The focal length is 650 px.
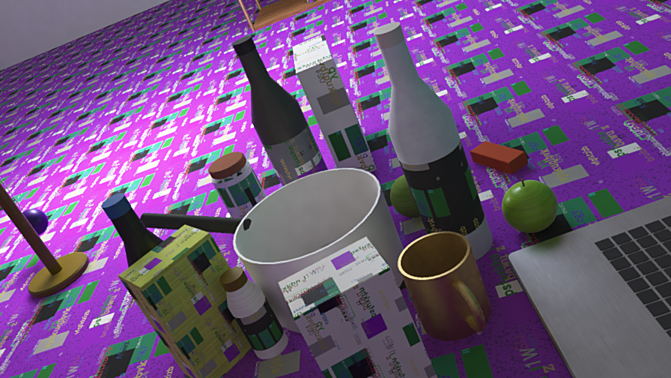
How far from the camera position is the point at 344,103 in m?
1.036

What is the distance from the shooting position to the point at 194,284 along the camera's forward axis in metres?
0.746

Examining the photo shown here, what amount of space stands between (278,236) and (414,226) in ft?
0.628

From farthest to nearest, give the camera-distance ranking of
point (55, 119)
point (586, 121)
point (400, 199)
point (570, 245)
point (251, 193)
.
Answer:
point (55, 119) → point (251, 193) → point (586, 121) → point (400, 199) → point (570, 245)

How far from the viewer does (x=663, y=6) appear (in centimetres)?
121.7

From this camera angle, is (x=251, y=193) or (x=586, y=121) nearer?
(x=586, y=121)

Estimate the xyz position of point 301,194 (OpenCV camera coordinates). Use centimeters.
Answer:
(-4.8, 0.8, 91.0)

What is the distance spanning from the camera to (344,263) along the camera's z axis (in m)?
0.611

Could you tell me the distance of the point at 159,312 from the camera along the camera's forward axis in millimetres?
721

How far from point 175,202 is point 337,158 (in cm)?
40.3

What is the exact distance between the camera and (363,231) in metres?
0.746

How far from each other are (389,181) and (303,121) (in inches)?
7.19

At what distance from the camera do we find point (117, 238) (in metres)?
1.260

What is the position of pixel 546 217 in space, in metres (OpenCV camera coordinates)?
(0.250, 0.034, 0.766)

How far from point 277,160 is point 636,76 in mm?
589

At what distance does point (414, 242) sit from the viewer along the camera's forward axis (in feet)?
2.359

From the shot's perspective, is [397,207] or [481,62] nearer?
[397,207]
